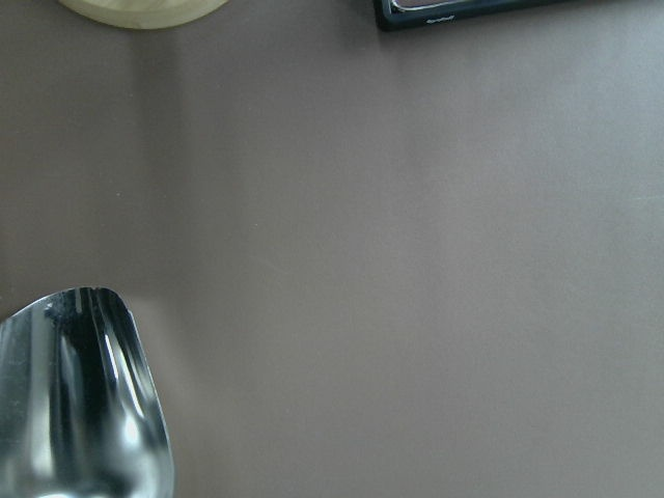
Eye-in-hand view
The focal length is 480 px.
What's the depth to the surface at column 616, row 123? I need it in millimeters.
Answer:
297 millimeters.
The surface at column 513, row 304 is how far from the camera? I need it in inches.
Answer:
11.8 inches.
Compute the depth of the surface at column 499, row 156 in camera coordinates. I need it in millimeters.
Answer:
292 millimeters.
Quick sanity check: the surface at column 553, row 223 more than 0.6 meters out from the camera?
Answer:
No.
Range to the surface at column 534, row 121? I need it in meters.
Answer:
0.292 meters.
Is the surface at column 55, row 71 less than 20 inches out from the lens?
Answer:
Yes.
